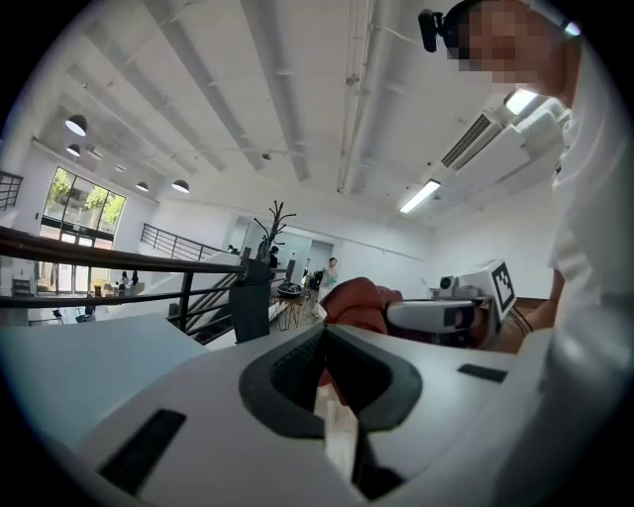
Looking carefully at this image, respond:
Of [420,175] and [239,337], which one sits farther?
[420,175]

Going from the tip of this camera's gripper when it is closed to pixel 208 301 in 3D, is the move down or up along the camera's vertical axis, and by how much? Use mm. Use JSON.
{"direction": "down", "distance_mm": 1055}

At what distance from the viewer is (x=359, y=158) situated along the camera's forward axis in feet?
8.640

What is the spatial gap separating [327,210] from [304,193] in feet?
2.869

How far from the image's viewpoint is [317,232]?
4.128 metres

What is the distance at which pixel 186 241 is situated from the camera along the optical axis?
4.256m

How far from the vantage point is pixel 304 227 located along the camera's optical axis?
416.3cm

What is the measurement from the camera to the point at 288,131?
97.48 inches

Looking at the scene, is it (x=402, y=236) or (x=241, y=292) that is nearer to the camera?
(x=241, y=292)

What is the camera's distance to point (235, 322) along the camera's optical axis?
0.745 m

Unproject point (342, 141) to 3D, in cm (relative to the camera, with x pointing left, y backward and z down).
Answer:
(-40.2, -233.2, -201.5)

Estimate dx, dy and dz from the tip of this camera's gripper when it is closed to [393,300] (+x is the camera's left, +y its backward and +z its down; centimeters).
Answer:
(-7.3, -4.1, -0.1)

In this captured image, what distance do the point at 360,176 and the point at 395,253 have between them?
2.258 m

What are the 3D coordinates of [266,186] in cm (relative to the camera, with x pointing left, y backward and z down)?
(166.3, -434.9, -207.1)

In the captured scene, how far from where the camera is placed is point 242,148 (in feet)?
10.472

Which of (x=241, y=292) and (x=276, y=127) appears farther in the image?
(x=276, y=127)

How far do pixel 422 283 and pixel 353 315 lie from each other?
4.643m

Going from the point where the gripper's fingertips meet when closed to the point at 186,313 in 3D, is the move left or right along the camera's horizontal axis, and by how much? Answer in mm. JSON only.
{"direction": "left", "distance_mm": 992}

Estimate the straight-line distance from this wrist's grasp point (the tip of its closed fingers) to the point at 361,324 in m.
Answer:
0.046

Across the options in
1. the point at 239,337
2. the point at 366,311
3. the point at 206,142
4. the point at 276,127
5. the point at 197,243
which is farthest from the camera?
the point at 197,243

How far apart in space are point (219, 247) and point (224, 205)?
1374 mm

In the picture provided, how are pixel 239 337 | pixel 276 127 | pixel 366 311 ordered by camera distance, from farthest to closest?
pixel 276 127
pixel 239 337
pixel 366 311

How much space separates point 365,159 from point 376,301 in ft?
10.944

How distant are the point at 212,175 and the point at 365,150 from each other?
5.245m

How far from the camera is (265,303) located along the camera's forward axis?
1158 millimetres

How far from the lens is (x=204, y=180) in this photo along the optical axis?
4.435m

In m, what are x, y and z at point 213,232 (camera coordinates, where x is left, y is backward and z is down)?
(3.500, -4.314, -0.667)
